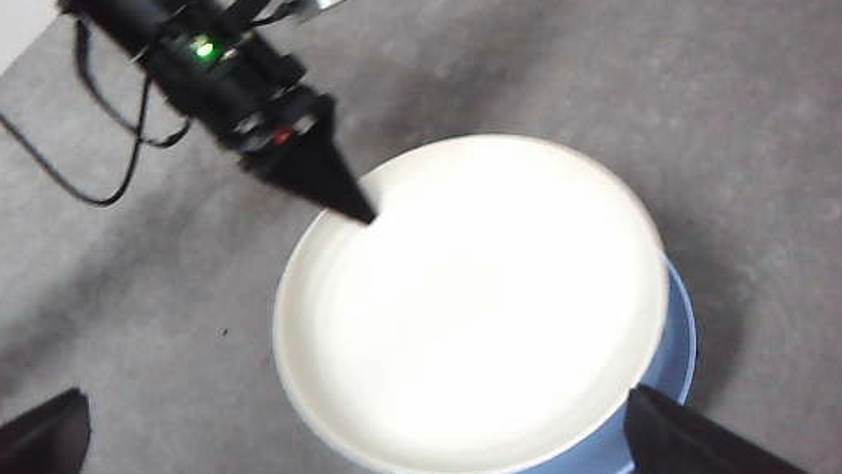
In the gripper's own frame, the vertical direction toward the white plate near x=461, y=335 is down.
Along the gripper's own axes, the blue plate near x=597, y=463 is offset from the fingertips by 11.9 centimeters right, 16.6 centimeters down and 19.4 centimeters forward.
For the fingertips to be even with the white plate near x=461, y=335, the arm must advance 23.9 centimeters.
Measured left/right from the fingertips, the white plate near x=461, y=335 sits 5.5 centimeters right.
